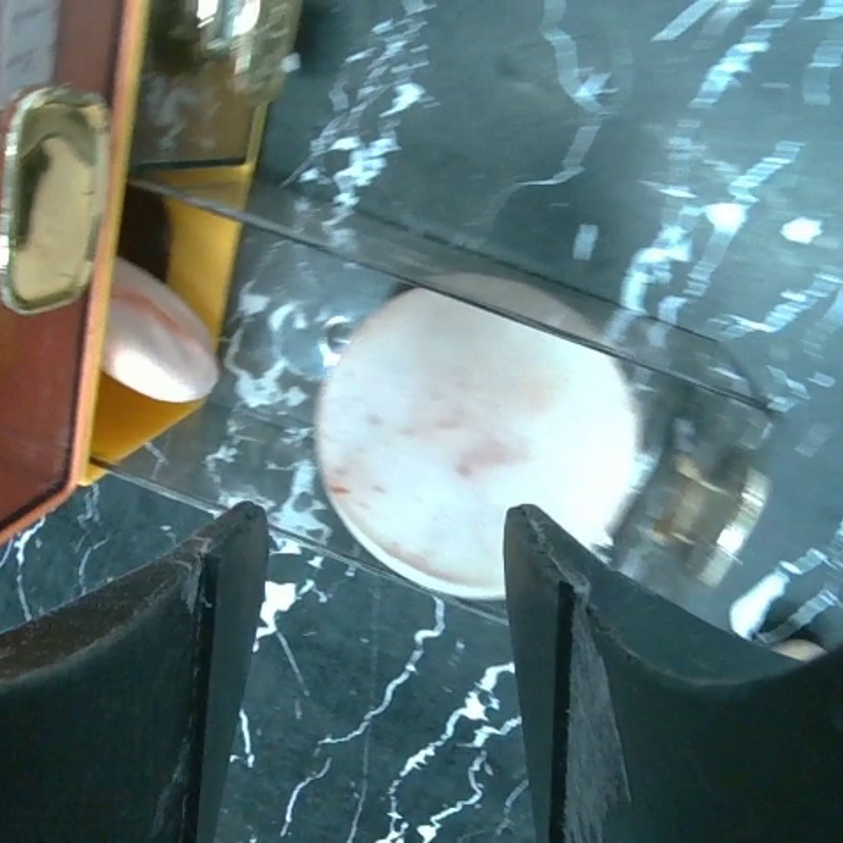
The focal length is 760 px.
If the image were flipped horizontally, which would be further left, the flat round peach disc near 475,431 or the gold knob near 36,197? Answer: The flat round peach disc
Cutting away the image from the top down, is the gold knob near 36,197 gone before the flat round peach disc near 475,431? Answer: Yes
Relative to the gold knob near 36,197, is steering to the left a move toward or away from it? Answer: Toward
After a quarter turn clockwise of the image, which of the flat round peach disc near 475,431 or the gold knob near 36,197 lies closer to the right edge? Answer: The gold knob
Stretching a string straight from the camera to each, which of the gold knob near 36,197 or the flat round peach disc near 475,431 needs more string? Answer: The flat round peach disc
